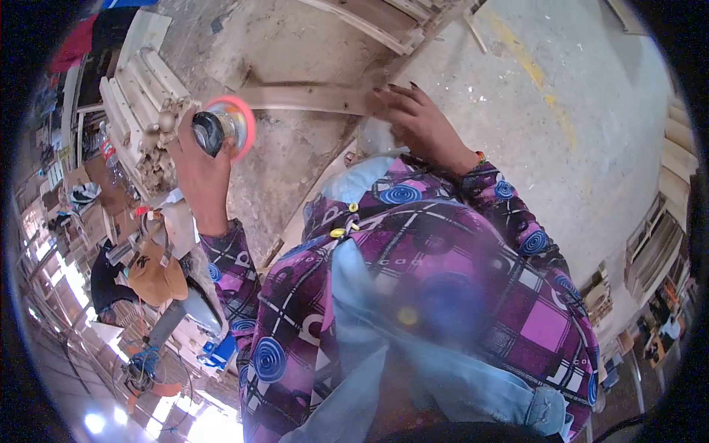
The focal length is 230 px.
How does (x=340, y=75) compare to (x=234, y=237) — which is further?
(x=340, y=75)

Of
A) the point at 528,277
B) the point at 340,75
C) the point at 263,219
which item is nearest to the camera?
the point at 528,277

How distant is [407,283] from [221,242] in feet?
0.768

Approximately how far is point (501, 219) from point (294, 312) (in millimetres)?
289

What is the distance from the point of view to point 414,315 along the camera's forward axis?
135 millimetres

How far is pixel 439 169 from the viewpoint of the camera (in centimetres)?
30.4

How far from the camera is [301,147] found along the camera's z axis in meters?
0.393

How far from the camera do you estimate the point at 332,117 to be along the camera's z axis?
356mm

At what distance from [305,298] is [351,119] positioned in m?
0.301

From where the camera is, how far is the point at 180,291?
56.4 centimetres

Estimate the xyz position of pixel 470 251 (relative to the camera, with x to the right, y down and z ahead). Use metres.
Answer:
(0.080, 0.019, 0.150)

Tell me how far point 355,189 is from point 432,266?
180mm

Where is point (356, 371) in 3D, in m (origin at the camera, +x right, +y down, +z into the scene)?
(-0.002, 0.094, 0.125)

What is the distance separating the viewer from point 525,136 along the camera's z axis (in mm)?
1002

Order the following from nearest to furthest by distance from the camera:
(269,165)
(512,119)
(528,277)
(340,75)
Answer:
(528,277)
(340,75)
(269,165)
(512,119)

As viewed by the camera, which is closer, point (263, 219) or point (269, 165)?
point (269, 165)

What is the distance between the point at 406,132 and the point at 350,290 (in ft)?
0.761

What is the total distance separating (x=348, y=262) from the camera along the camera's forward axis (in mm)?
169

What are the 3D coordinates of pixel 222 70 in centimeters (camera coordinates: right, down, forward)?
(-28.5, -32.3, 32.3)

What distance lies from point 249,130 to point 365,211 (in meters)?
0.224

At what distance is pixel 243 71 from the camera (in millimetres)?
322

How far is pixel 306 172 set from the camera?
1.362ft

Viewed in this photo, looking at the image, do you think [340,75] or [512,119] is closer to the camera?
[340,75]
